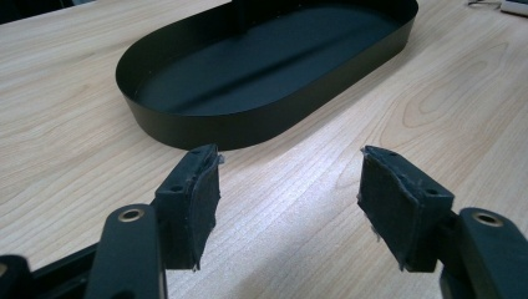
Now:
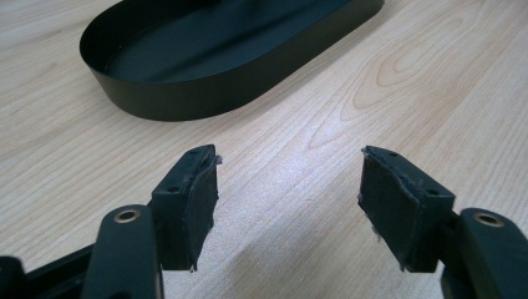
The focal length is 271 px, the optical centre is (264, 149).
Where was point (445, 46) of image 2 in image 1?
[470, 89]
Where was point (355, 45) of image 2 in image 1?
[380, 83]
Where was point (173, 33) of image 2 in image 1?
[201, 61]
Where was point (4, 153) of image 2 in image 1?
[36, 174]
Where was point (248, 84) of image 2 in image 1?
[277, 119]
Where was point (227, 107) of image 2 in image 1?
[254, 141]
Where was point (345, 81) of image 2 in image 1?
[371, 120]
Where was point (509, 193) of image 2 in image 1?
out of view
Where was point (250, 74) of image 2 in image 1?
[280, 110]
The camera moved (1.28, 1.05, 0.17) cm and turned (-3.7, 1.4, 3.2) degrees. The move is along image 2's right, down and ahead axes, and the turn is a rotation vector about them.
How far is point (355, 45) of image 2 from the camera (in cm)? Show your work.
Same point in image 1: (380, 83)
Lens distortion: small
Without the rotation = (380, 83) rotated by (3.7, -1.4, -3.2) degrees = (370, 59)
Shift in x = 370 - 355 = 15 px
Pixels from centre = 370 - 264 = 106 px
Depth = (focal length × move right - pixels from centre × move ahead) / shift = (271 × 1.28 - 106 × 0.17) / 15 = (346.88 - 18.02) / 15 = 328.86 / 15 = 21.9 cm
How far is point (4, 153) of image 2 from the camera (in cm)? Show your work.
Same point in image 1: (36, 174)
Lens distortion: small
Without the rotation = (36, 174) rotated by (3.7, -1.4, -3.2) degrees = (27, 170)
Shift in x = 27 - 4 = 23 px
Pixels from centre = 27 - 264 = -237 px
Depth = (focal length × move right - pixels from centre × move ahead) / shift = (271 × 1.28 - (-237) × 0.17) / 23 = (346.88 - (-40.29)) / 23 = 387.17 / 23 = 16.8 cm
